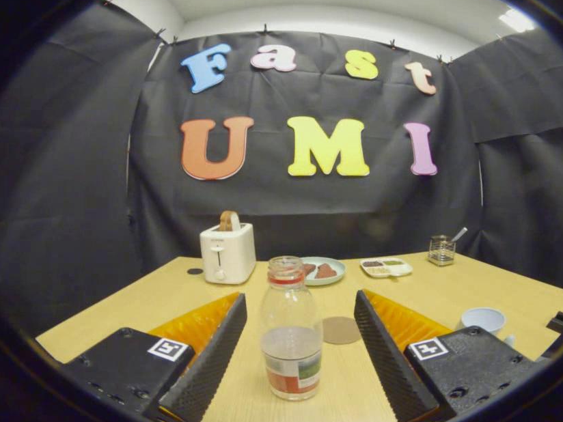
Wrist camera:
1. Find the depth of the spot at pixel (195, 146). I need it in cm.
83.4 centimeters.
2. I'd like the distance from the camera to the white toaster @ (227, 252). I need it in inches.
22.2 inches.
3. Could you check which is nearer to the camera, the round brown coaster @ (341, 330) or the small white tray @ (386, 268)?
The round brown coaster.
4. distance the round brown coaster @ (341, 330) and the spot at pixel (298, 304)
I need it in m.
0.221 meters.
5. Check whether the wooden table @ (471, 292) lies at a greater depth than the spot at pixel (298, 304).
Yes.
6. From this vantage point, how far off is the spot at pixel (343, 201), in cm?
84.9 centimeters.
